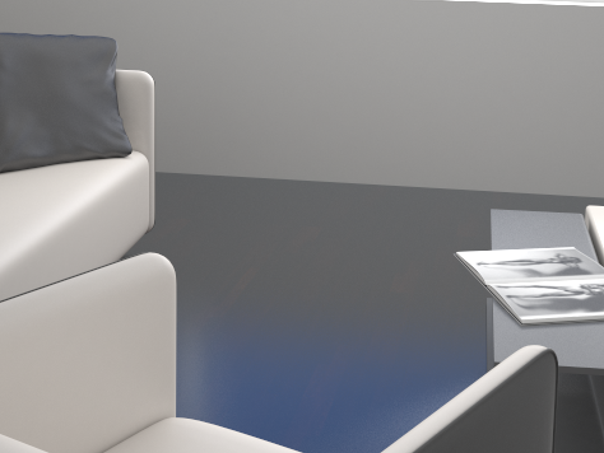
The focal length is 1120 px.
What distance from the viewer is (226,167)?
5340 mm

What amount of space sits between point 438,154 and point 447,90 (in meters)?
0.30

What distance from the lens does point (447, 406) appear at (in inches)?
55.0

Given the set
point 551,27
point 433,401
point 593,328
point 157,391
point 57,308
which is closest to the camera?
point 57,308

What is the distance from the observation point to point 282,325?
3497 millimetres

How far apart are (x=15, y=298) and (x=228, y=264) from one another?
2321mm

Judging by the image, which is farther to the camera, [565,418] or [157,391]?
[565,418]

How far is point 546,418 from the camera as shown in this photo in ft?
5.24

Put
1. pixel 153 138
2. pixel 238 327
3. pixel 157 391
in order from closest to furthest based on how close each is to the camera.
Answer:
pixel 157 391, pixel 238 327, pixel 153 138

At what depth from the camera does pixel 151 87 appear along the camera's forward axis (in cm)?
406

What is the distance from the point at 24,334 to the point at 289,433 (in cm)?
120

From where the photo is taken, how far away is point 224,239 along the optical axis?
171 inches

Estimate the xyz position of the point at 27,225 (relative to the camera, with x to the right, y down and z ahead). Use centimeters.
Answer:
(-74, -1, 313)

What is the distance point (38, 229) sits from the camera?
314 cm

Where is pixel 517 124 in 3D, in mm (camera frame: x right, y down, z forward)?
(977, -460, 5018)

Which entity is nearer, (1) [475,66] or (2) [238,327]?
(2) [238,327]

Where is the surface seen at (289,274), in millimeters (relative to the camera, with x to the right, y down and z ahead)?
(-40, 161, 3964)

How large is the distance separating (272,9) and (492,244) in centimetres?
225

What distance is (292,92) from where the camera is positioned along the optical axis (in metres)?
5.18

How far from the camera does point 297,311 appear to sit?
3614mm

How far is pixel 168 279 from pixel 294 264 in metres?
2.11

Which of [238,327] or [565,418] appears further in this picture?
[238,327]

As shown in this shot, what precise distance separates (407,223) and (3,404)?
3.01m
